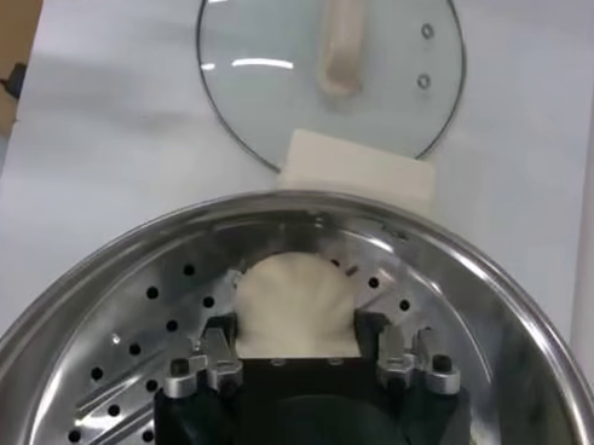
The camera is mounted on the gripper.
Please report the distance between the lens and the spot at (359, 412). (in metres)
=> 0.134 metres
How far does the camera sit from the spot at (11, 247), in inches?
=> 14.1 inches
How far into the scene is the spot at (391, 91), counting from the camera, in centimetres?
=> 42.0 centimetres
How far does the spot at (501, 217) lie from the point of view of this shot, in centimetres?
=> 42.9 centimetres
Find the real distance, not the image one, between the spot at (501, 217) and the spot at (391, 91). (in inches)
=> 6.9 inches
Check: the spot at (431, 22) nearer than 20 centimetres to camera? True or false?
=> false
